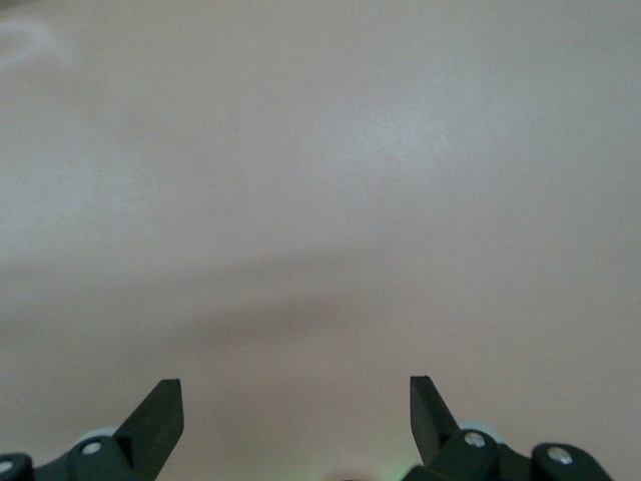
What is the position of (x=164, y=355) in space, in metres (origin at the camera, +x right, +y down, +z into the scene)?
(-0.290, 0.207, 0.707)

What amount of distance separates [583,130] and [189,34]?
25.50 inches

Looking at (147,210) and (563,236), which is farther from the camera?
(147,210)

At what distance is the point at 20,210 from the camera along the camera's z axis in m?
0.688

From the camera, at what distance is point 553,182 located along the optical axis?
2.025ft

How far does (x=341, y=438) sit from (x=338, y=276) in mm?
304

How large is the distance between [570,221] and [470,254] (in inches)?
6.55

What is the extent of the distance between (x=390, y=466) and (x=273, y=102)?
675 mm

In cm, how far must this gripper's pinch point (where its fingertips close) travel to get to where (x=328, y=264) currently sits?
49.9

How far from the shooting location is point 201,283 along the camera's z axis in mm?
683

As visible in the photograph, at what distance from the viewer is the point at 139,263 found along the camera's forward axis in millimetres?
686

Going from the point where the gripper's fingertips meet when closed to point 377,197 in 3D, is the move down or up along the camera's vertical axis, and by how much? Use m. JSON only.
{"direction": "up", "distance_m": 0.133}

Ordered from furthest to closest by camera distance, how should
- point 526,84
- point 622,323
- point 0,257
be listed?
point 0,257, point 622,323, point 526,84

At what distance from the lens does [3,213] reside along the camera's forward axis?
0.691 metres

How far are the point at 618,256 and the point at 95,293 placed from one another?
2.955 feet

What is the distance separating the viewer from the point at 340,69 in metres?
0.617

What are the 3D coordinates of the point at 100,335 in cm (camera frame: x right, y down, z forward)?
(-41.1, 17.2, 71.1)

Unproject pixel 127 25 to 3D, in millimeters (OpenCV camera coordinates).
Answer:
(-321, -356, 631)

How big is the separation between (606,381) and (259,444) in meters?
0.621

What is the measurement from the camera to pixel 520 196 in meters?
0.624

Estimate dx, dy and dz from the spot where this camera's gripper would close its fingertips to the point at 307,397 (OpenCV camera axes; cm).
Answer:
(-1.6, 22.1, 53.4)

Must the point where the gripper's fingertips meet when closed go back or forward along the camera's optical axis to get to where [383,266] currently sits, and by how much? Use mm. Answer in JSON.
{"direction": "forward", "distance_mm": 492}

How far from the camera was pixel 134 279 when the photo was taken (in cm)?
69.1

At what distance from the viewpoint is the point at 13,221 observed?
0.692m

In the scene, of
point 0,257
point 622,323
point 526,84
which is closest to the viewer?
point 526,84

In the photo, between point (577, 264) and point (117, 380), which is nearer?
point (577, 264)
